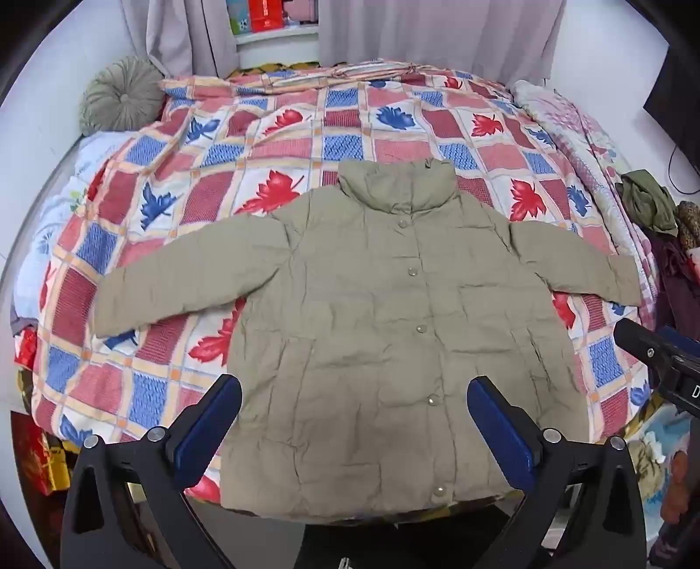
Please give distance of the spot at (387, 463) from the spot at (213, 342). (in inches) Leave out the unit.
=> 12.4
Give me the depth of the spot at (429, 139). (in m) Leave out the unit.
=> 0.606
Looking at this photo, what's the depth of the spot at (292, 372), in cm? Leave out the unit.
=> 34.9
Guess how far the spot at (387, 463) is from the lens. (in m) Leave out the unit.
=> 0.286
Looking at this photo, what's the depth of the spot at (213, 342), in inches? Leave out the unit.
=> 15.3
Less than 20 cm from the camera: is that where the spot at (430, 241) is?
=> no
